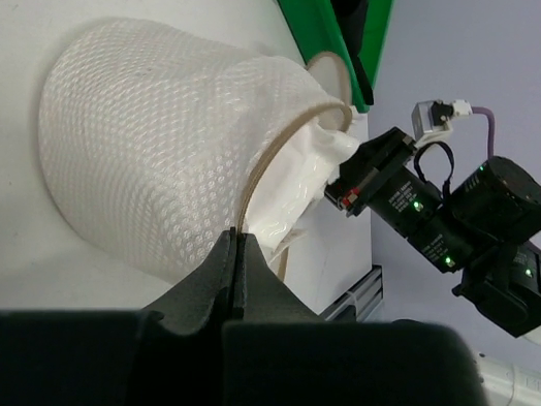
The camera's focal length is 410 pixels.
From the viewpoint of this shot, is the spot at x=420, y=145 under 30 inches away? Answer yes or no.
Yes.
From the viewpoint of this shot, is the spot at x=227, y=31 under 20 inches away? Answer yes or no.
Yes.
From the viewpoint of this shot, is the spot at x=337, y=188 under 7 inches away? Answer yes or no.
No.
From the viewpoint of this shot, is the spot at x=101, y=115 under 5 inches away? Answer yes or no.
No.
From the viewpoint of this shot, is the spot at x=219, y=295 under 1.6 inches away? Answer yes or no.
No.
